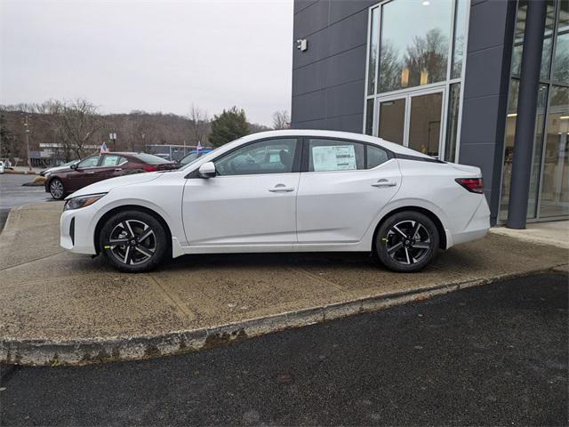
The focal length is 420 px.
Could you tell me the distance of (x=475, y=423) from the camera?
2.23 metres

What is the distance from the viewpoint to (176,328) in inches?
123

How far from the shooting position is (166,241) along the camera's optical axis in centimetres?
439

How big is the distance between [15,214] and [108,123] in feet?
170

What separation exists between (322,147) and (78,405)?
328cm

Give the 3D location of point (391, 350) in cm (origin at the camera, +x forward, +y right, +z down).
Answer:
(305, 78, 100)

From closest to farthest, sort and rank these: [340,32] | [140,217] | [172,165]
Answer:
[140,217] → [340,32] → [172,165]

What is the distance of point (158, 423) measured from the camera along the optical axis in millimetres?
2244

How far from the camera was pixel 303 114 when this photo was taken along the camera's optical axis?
41.6 feet

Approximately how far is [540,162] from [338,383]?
25.1ft

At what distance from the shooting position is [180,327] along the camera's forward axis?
3143 mm

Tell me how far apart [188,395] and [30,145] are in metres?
89.1

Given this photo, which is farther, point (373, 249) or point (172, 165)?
point (172, 165)

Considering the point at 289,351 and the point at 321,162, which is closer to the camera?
the point at 289,351

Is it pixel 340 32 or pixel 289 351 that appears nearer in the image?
pixel 289 351

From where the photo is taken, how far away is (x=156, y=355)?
3008 mm

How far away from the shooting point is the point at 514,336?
129 inches

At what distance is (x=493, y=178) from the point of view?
23.7 feet

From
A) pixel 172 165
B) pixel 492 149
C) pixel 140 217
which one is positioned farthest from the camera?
pixel 172 165

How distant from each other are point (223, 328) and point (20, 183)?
93.1 ft

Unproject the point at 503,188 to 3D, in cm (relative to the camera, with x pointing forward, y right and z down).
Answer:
(761, 400, -46)

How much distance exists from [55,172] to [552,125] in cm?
1409

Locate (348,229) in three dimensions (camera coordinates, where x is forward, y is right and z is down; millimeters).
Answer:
(4477, 692, 167)
